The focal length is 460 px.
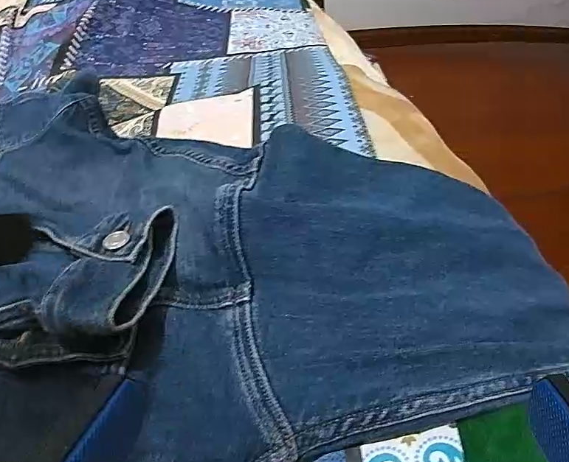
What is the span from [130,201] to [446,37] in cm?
162.3

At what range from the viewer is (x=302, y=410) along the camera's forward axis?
175 mm

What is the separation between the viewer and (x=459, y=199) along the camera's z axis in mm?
269

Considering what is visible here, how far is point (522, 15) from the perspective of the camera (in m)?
1.51

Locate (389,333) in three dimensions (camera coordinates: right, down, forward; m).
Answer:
(0.048, 0.047, 0.200)

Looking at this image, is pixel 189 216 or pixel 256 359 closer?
pixel 256 359

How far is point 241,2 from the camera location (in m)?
0.61

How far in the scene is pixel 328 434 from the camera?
16.8 centimetres

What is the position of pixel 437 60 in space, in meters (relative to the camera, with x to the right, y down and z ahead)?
(0.528, -0.616, 1.469)

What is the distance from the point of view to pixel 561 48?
1557 millimetres

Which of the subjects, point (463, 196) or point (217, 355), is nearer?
point (217, 355)

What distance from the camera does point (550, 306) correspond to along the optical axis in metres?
0.22

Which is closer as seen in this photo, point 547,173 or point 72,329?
point 72,329

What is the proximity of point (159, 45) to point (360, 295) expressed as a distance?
45.2 centimetres

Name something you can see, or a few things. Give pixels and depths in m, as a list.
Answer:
- bed (201, 17): 0.572 m
- denim jacket (348, 282): 0.220 m

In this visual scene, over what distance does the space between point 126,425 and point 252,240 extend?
0.15 meters

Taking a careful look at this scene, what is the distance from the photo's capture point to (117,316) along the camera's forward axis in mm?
207

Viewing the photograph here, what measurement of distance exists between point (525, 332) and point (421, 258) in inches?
2.68
